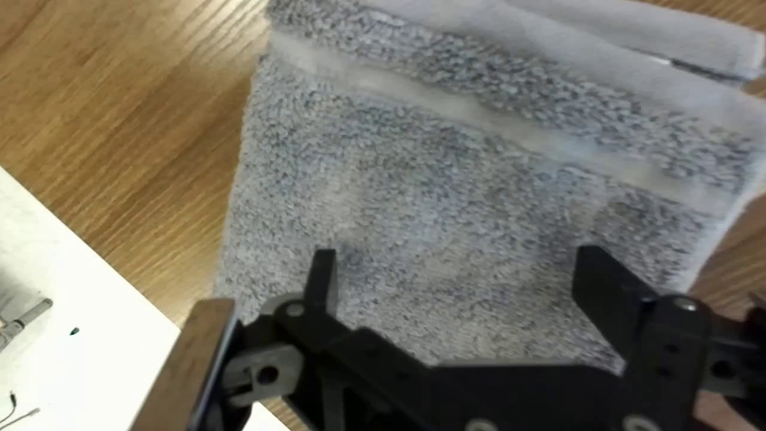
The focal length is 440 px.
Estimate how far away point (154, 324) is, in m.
1.241
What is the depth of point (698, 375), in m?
0.084
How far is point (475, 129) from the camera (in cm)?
15.5
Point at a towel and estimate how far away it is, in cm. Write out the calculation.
Location: (474, 139)
Edges: (242, 131), (721, 237)
Size in pixels = √((721 - 242)² + (237 - 131)²) = 491 px
Real size ≈ 17.7 cm
Depth = focal length × real size / size in pixels = 440 × 17.7 / 491 = 15.9 cm
